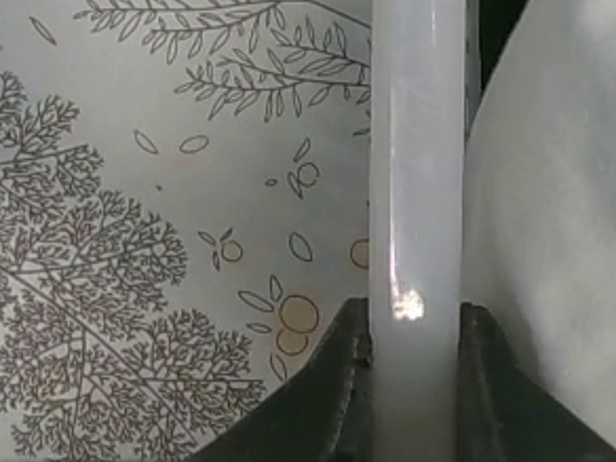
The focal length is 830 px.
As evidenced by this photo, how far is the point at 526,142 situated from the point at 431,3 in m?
0.03

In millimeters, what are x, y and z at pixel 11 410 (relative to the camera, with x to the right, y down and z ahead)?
(-75, 46, 225)

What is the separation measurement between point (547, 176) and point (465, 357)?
0.03 meters

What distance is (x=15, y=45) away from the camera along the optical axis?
21.8cm

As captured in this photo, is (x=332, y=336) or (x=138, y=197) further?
(x=138, y=197)

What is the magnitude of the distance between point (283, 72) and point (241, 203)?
0.04 metres

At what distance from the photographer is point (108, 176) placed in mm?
222

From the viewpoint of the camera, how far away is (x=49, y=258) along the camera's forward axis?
0.731 feet

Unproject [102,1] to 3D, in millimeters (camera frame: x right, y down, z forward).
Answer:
(-52, -59, 218)

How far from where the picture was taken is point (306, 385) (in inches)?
4.08

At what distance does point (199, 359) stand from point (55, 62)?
0.09 m

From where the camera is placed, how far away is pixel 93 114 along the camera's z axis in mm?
221

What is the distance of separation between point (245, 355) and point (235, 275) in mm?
22

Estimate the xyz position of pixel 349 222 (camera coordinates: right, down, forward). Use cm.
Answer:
(1.2, -0.2, 22.6)

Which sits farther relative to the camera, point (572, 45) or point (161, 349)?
point (161, 349)

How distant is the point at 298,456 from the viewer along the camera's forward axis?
0.08 m

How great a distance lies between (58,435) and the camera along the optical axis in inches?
8.90

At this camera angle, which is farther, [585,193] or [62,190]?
[62,190]

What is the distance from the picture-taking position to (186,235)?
0.735ft

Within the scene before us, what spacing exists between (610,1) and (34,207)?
154mm

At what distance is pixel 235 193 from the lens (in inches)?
8.81
